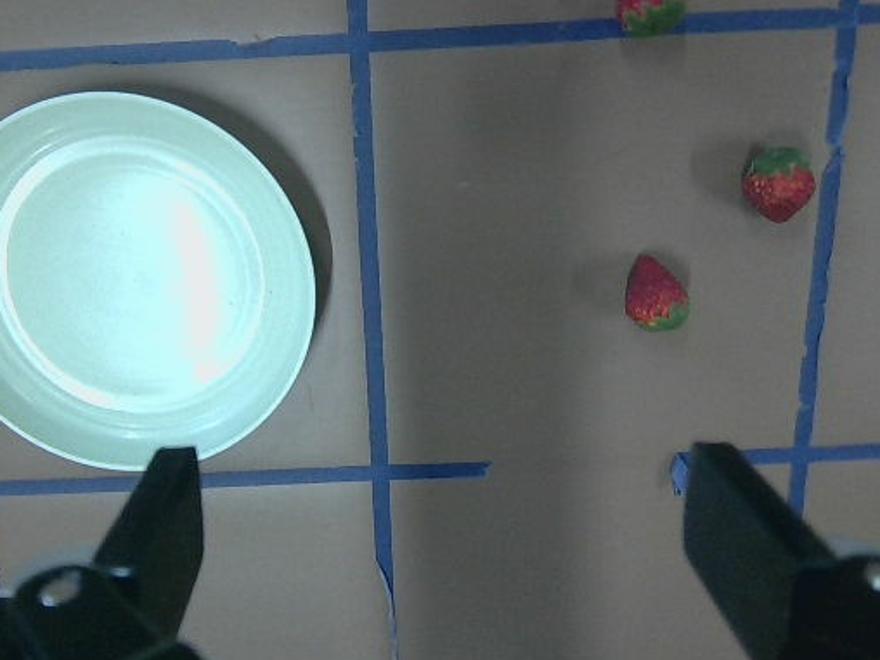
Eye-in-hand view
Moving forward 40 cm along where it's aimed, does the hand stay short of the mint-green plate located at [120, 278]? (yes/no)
no
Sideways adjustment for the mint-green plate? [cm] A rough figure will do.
Something like 16 cm to the left.
